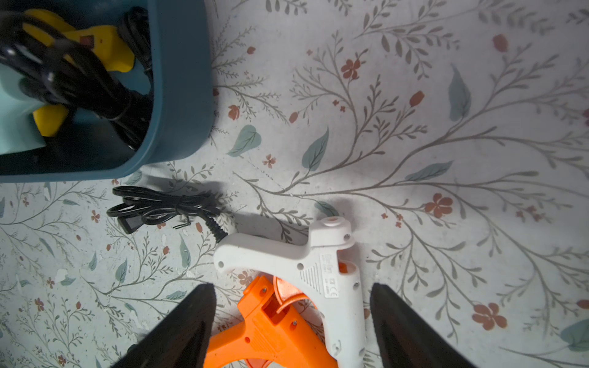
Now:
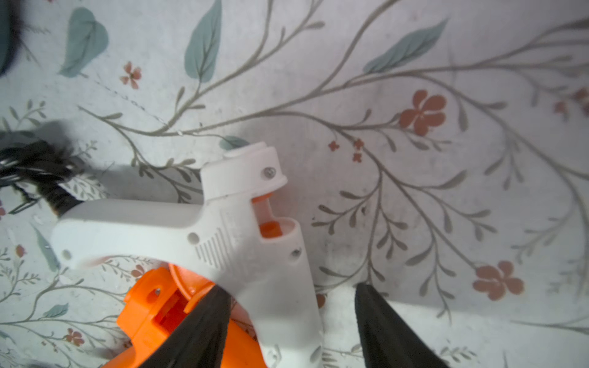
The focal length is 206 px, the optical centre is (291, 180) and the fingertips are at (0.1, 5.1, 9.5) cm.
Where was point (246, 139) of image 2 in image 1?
[331, 204]
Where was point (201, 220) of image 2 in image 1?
[306, 257]
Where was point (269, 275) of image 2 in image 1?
[340, 296]
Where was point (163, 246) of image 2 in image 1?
[281, 268]
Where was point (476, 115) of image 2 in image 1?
[470, 211]
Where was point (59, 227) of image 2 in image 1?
[221, 248]
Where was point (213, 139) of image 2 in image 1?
[311, 202]
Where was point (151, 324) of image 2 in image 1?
[260, 310]
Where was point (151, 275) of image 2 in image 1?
[260, 279]
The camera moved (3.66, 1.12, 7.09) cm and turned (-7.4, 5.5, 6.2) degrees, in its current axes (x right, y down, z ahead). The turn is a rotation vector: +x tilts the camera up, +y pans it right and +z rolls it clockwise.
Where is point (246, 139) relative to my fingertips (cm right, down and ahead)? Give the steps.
Match in image 1: (331, 204)
Lens distortion: small
With the camera's turn undone = (331, 204) rotated by (7.4, -5.5, -6.2) degrees = (312, 174)
Parallax in x = 312 − 246 = 66 px
Pixels from centre = 312 − 291 = 21 px
Depth = (focal length × move right − pixels from centre × move ahead) / parallax = (206 × 3.66 − 21 × 7.09) / 66 = (753.96 − 148.89) / 66 = 605.07 / 66 = 9.2 cm
Right of the camera = (x − centre x) × depth / focal length = (246 − 291) × 9.2 / 206 = -2.0 cm
Down from the camera = (y − centre y) × depth / focal length = (139 − 180) × 9.2 / 206 = -1.8 cm
From the fingertips = (right, down, depth) − fingertips = (-2.0, -1.8, 9.2) − (0.1, 5.1, 9.5) = (-2.1, -6.9, -0.3) cm
Between the fingers? no
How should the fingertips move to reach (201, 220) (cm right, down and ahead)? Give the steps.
Match in image 1: (306, 257)
Lens distortion: small
With the camera's turn undone = (306, 257) rotated by (7.4, -5.5, -6.2) degrees = (292, 227)
Parallax in x = 292 − 201 = 91 px
Pixels from centre = 292 − 291 = 1 px
Depth = (focal length × move right − pixels from centre × move ahead) / parallax = (206 × 3.66 − 1 × 7.09) / 91 = (753.96 − 7.09) / 91 = 746.87 / 91 = 8.2 cm
Right of the camera = (x − centre x) × depth / focal length = (201 − 291) × 8.2 / 206 = -3.6 cm
Down from the camera = (y − centre y) × depth / focal length = (220 − 180) × 8.2 / 206 = 1.6 cm
From the fingertips = (right, down, depth) − fingertips = (-3.6, 1.6, 8.2) − (0.1, 5.1, 9.5) = (-3.7, -3.5, -1.3) cm
Between the fingers? no
